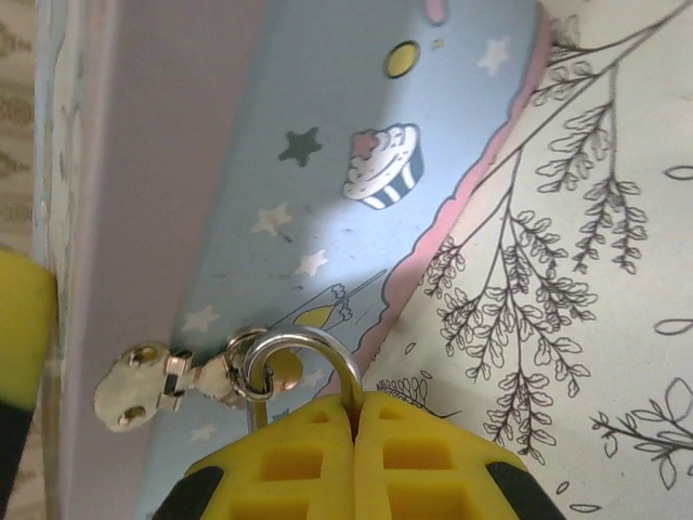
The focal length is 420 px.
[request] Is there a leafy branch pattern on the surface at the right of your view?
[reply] Yes
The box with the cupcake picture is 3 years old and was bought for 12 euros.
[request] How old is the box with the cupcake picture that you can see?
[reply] 3 years
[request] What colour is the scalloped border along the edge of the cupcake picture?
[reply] Pink
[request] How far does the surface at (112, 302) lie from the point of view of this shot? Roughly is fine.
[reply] 64 mm.
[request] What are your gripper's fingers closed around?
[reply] A curved silver metal loop
